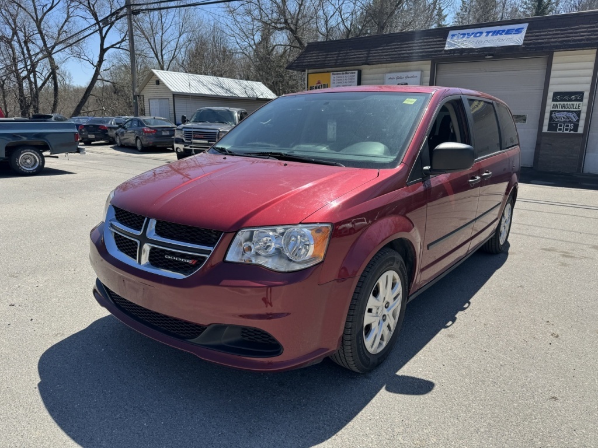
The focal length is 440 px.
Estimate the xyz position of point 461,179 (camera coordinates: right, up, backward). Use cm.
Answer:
(136, 37, -367)

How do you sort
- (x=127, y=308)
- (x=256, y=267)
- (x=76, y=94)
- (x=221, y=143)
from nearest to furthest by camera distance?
(x=256, y=267), (x=127, y=308), (x=221, y=143), (x=76, y=94)

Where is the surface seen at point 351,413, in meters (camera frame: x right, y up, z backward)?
(0.30, -1.07, -2.48)

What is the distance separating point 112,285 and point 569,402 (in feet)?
9.41

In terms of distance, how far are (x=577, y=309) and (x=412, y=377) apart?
6.87ft

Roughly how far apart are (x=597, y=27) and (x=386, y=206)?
43.2 ft

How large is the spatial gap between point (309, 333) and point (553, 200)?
8752 mm

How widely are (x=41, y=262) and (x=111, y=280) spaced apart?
2556 millimetres

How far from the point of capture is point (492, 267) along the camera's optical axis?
506 centimetres

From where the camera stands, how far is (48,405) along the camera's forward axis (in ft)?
8.15

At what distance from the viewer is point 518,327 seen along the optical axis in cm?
358

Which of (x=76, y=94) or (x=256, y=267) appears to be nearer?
(x=256, y=267)

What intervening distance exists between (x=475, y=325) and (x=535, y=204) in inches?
243

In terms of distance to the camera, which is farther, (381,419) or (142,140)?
(142,140)

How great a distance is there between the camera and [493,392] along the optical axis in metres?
2.71

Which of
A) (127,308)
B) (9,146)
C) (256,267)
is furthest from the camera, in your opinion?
(9,146)

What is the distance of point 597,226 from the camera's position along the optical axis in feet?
23.1

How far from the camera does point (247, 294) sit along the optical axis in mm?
2205

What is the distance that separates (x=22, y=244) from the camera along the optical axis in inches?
211

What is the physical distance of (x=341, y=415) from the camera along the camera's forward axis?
2.47m

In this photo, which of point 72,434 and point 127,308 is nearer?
point 72,434

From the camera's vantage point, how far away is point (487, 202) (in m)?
4.41

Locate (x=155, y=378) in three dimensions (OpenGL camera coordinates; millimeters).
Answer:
(-902, -968, -2754)
